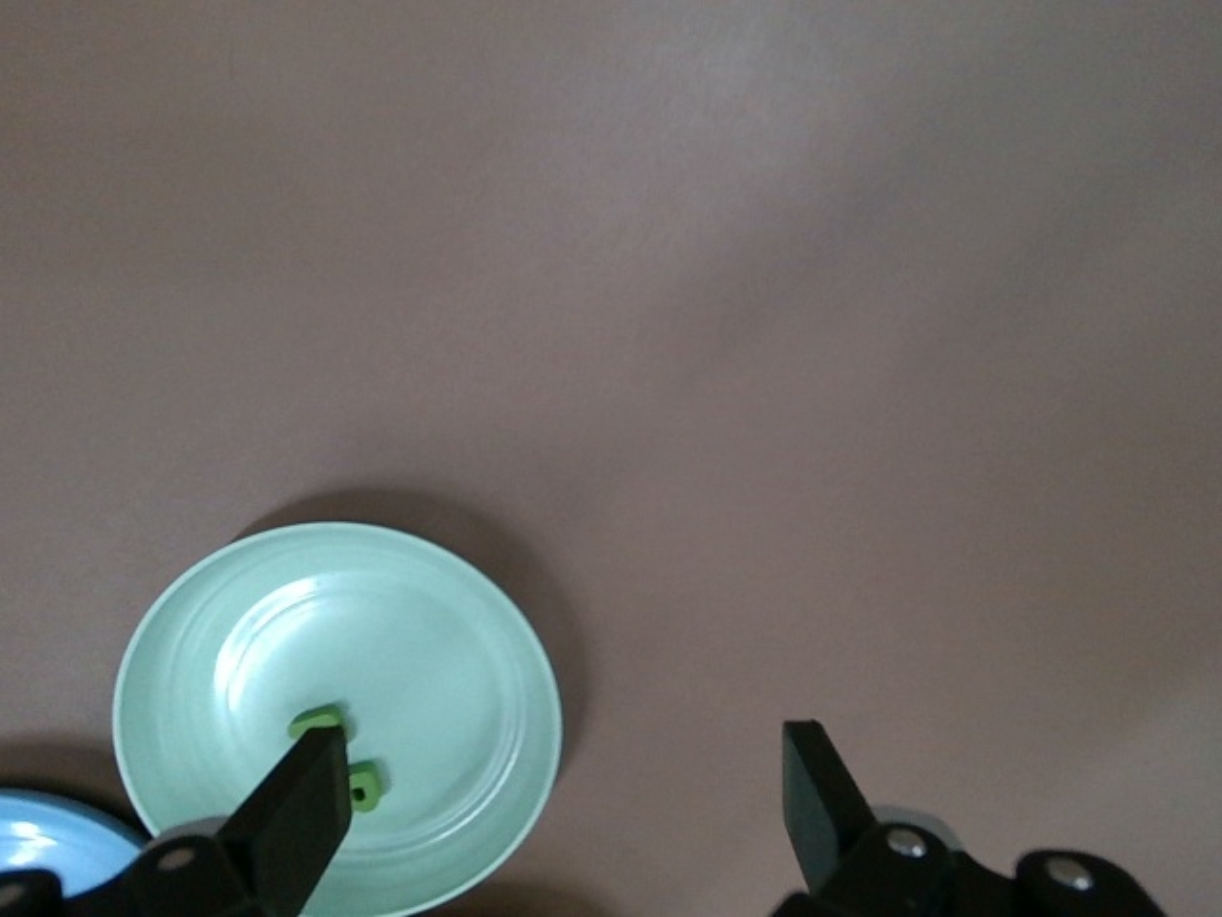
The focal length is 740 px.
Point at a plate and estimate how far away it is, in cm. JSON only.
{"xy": [354, 619], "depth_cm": 34.6}
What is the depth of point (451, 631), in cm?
35.1
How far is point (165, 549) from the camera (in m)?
0.340
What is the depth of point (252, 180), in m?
0.314
